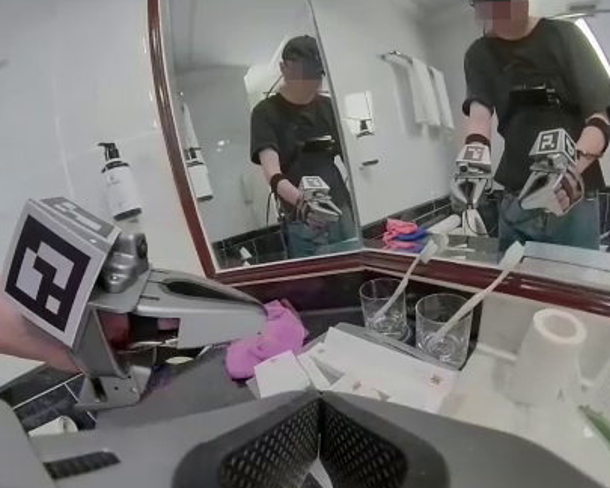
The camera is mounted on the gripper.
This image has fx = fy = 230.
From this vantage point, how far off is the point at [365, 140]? 78.5 cm
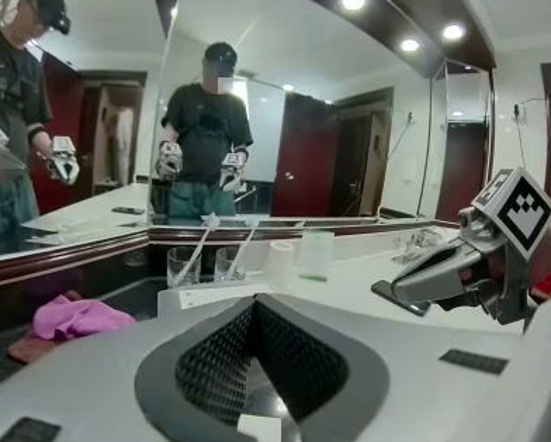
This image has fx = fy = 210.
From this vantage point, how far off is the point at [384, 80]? 161.1 cm
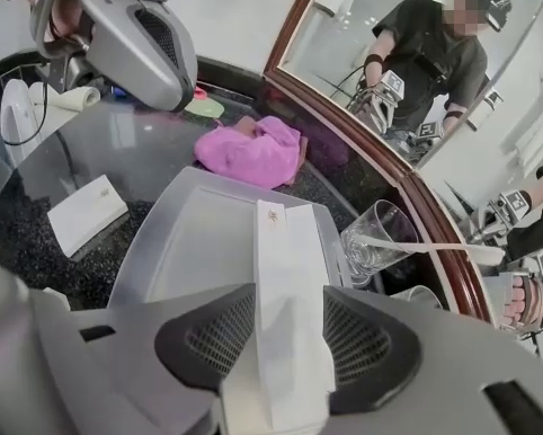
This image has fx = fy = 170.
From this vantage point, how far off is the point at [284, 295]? 12.5 cm
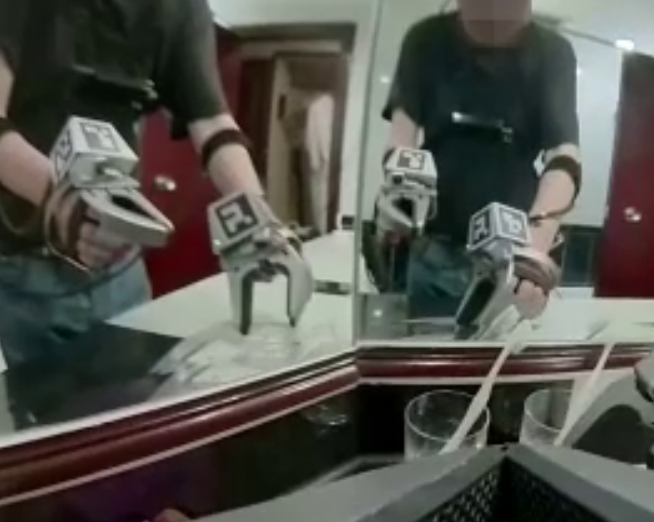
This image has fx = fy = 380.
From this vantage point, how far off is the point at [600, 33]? 145.3 cm
